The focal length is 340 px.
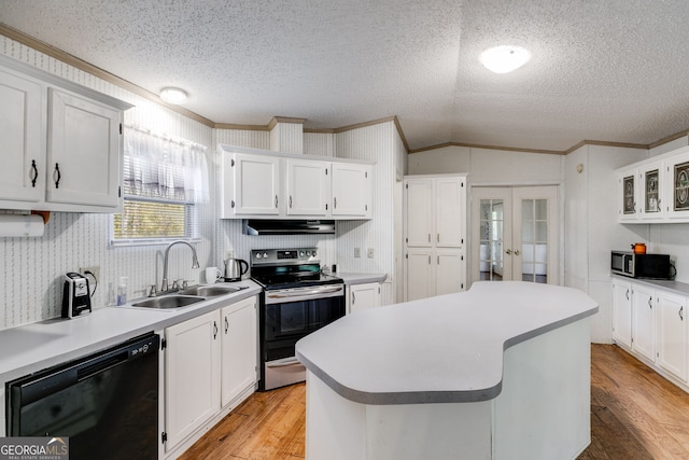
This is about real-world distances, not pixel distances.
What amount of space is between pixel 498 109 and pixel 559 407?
2646 mm

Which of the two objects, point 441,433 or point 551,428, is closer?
point 441,433

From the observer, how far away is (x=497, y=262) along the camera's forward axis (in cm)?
488

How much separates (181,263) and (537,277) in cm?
452

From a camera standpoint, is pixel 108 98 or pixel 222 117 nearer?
pixel 108 98

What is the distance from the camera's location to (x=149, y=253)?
2588mm

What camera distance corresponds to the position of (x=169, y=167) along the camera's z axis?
109 inches

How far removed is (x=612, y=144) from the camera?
402 cm

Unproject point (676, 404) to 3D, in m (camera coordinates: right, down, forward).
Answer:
(2.65, 1.39, 2.68)

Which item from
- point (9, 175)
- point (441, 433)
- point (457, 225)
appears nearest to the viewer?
point (441, 433)

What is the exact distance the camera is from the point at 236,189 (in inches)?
121

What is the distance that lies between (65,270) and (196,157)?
1.41 meters

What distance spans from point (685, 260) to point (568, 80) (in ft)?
7.87

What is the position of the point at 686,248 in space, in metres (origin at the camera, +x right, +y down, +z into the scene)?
(3.41, 0.18, 3.35)

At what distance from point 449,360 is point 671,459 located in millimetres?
2046

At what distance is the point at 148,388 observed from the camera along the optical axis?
71.4 inches

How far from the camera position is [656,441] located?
7.29 ft

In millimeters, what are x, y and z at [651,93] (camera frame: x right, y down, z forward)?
(2387, -1062, 2609)

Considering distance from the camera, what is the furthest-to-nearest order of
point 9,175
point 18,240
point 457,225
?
point 457,225
point 18,240
point 9,175

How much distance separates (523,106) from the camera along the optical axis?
311 cm

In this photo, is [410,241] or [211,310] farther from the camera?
[410,241]

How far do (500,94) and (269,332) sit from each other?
2.86 metres

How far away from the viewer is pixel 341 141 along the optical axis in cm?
390
